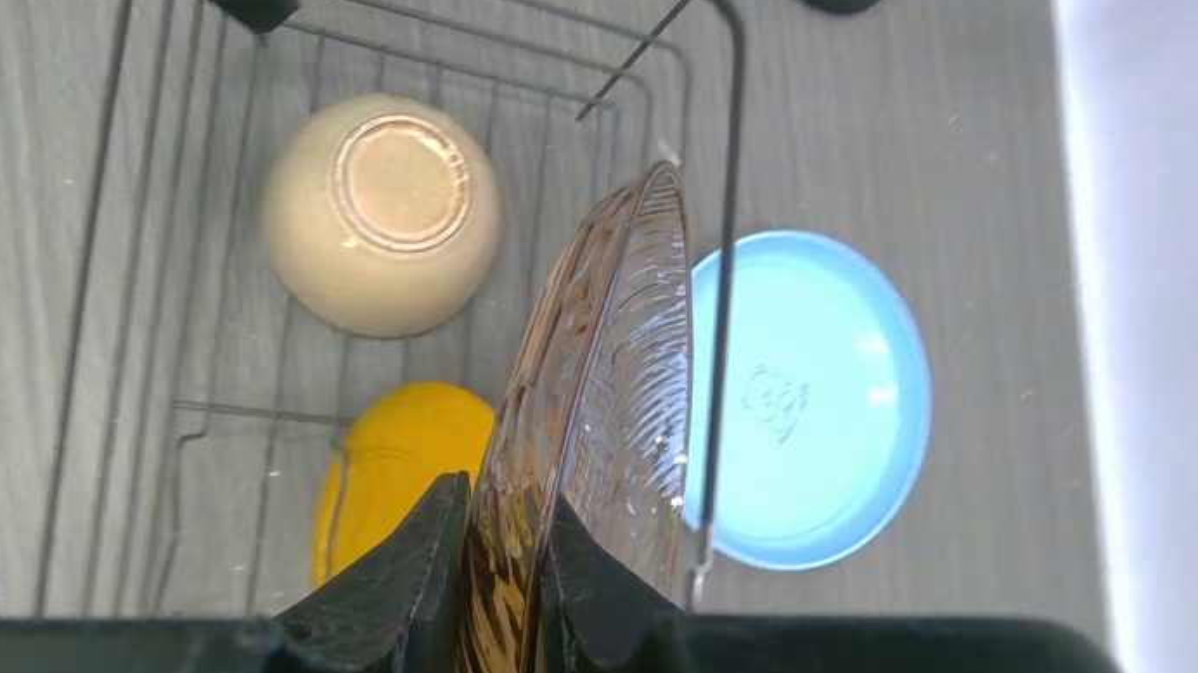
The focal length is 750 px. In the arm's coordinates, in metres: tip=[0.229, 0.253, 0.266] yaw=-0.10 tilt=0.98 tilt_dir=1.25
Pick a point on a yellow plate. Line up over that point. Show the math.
Yellow plate: pixel (416, 438)
Where the gripper would land: (368, 473)
Error right in the image ≈ 0.017 m
Error up in the image ≈ 0.015 m
Image right, in the arm's axes = (cos(yaw), sin(yaw)) = (cos(-0.10), sin(-0.10)) = (0.995, -0.100)
Image up, in the arm's axes = (-sin(yaw), cos(yaw)) = (0.100, 0.995)
Move = error right * image right + error up * image up = 0.017 * (0.995, -0.100) + 0.015 * (0.100, 0.995) = (0.018, 0.013) m
Target = tip + move = (0.229, 0.253) + (0.018, 0.013) = (0.247, 0.266) m
Distance to move = sqrt(0.018^2 + 0.013^2) = 0.022 m
Already lined up (within 0.02 m)? 0.022 >= 0.02, so no
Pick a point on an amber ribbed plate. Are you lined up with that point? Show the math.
Amber ribbed plate: pixel (584, 357)
Where the gripper would land: (368, 473)
Error right in the image ≈ 0.011 m
Error up in the image ≈ 0.025 m
Image right, in the arm's axes = (cos(yaw), sin(yaw)) = (cos(-0.10), sin(-0.10)) = (0.995, -0.100)
Image up, in the arm's axes = (-sin(yaw), cos(yaw)) = (0.100, 0.995)
Move = error right * image right + error up * image up = 0.011 * (0.995, -0.100) + 0.025 * (0.100, 0.995) = (0.013, 0.024) m
Target = tip + move = (0.229, 0.253) + (0.013, 0.024) = (0.242, 0.277) m
Distance to move = sqrt(0.013^2 + 0.024^2) = 0.027 m
Lined up (within 0.02 m)? 0.027 >= 0.02, so no
